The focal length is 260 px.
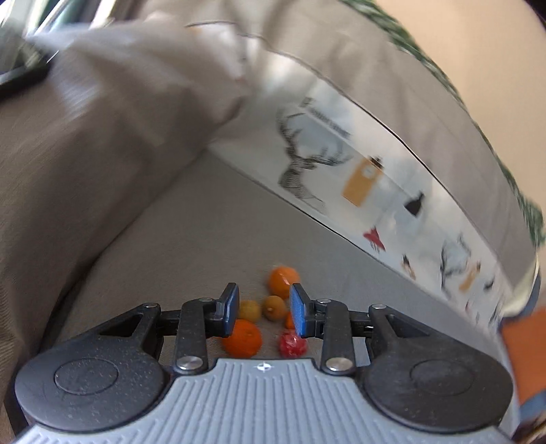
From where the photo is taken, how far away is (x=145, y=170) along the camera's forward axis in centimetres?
19.0

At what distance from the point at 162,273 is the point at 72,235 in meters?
0.118

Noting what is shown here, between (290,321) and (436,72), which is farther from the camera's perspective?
(436,72)

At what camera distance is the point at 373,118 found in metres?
0.502

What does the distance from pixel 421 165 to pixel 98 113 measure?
2.162 feet

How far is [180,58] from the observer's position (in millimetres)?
228

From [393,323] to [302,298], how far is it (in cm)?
4.9

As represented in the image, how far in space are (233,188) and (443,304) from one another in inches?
27.02

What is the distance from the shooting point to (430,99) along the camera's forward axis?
18.62 inches

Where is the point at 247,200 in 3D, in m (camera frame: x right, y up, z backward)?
(-0.029, 0.044, -0.408)

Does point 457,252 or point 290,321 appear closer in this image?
point 290,321

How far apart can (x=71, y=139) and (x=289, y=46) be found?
0.487 metres

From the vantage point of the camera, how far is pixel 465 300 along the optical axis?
0.727 metres

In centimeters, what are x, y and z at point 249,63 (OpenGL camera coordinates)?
(-3.2, 33.0, -43.3)

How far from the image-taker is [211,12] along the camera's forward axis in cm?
37.4

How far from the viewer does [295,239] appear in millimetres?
414

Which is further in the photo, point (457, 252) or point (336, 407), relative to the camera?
point (457, 252)

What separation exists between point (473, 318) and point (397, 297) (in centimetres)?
62.6

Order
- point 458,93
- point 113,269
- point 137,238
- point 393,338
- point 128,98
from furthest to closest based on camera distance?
point 458,93 → point 137,238 → point 113,269 → point 128,98 → point 393,338

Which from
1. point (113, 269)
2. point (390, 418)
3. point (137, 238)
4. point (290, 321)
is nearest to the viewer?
point (390, 418)

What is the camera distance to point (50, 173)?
8.8 centimetres

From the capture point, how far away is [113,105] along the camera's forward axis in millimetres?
121

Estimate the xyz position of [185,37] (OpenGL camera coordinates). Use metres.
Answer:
(-0.105, 0.248, -0.251)
